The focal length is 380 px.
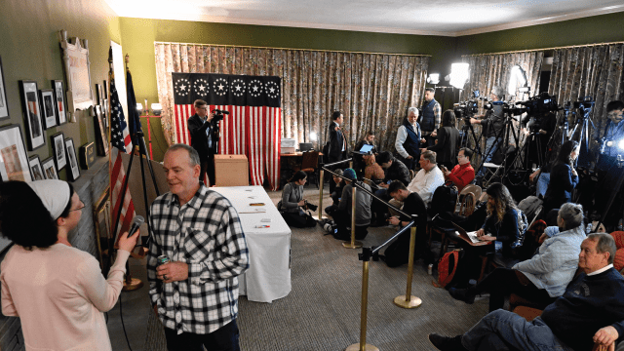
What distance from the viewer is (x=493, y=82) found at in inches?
287

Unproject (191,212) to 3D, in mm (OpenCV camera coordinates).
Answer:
(-525, 159, 1671)

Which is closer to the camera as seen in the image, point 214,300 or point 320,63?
point 214,300

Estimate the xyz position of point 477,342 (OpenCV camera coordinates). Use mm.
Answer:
(1029, 1042, 2389)

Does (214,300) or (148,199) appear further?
(148,199)

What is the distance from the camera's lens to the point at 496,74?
284 inches

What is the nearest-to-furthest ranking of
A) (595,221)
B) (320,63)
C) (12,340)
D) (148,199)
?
(12,340), (148,199), (595,221), (320,63)

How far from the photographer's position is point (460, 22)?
695 centimetres

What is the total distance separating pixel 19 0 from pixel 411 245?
314cm

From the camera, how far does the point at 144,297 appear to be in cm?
337

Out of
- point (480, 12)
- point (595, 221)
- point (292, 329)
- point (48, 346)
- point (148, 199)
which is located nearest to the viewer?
point (48, 346)

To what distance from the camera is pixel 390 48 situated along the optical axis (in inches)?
311

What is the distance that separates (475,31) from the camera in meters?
7.73

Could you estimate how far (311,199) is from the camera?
21.8 feet

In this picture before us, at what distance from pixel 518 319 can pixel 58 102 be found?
11.5 feet

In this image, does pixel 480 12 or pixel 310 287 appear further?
pixel 480 12

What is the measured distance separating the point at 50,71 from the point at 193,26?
447 cm

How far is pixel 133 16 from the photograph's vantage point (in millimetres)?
6598

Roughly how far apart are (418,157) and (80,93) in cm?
545

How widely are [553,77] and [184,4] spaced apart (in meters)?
5.94

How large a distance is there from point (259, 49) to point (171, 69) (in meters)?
1.64

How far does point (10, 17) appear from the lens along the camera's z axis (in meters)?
2.10

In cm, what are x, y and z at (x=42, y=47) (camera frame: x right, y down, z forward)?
(-187, -89, 266)
